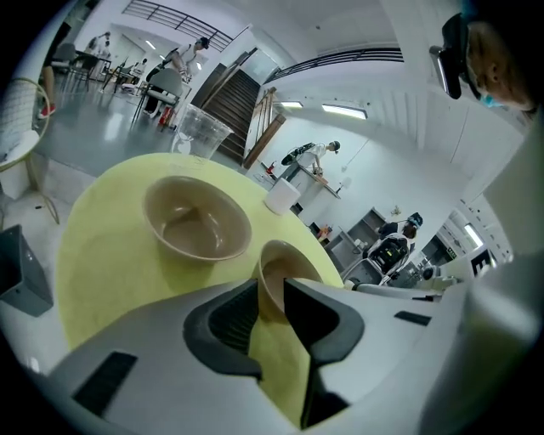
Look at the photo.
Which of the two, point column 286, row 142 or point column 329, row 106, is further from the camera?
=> Point column 286, row 142.
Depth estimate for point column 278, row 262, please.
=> 15.7cm.
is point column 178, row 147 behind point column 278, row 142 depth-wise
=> No.
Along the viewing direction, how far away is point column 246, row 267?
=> 17.1cm.
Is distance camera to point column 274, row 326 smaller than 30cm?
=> Yes.
